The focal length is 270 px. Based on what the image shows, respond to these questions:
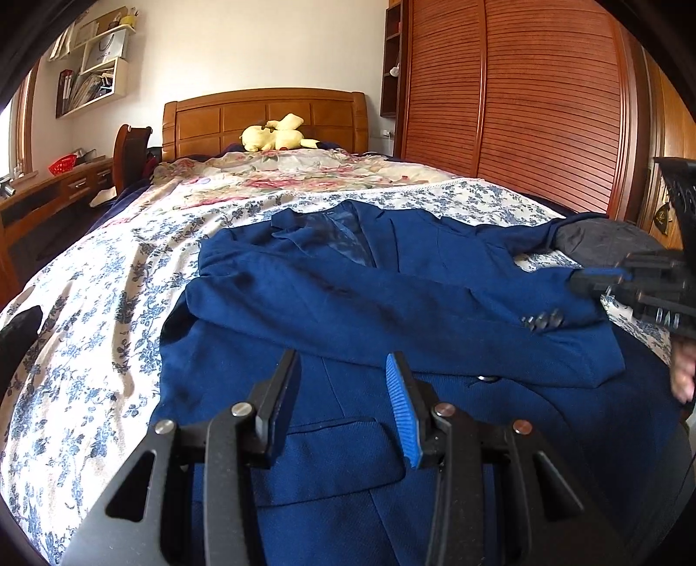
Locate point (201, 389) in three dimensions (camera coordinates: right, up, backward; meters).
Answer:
(-0.104, -0.072, -0.162)

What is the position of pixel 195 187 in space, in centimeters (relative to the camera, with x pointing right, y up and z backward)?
(-59.1, 40.0, -87.6)

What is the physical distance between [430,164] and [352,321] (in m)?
1.439

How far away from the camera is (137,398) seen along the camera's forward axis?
15.4cm

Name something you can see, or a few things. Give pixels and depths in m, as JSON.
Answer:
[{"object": "soft blazer", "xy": [348, 282], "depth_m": 0.299}]

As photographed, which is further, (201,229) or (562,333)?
(201,229)

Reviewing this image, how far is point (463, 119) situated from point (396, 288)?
122.6cm

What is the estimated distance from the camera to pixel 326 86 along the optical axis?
5.058ft

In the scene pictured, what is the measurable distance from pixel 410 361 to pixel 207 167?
1.411m

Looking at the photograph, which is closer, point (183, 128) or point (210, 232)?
point (210, 232)

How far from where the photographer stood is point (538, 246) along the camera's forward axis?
428 millimetres

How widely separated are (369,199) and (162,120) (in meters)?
1.639

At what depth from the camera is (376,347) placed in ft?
0.638

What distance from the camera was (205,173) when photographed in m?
1.083

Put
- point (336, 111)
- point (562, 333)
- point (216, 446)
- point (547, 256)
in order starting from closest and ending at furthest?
point (216, 446), point (562, 333), point (547, 256), point (336, 111)

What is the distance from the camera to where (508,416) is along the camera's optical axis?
0.431 feet

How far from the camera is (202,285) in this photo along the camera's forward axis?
24.3 centimetres

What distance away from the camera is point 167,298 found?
0.875 ft
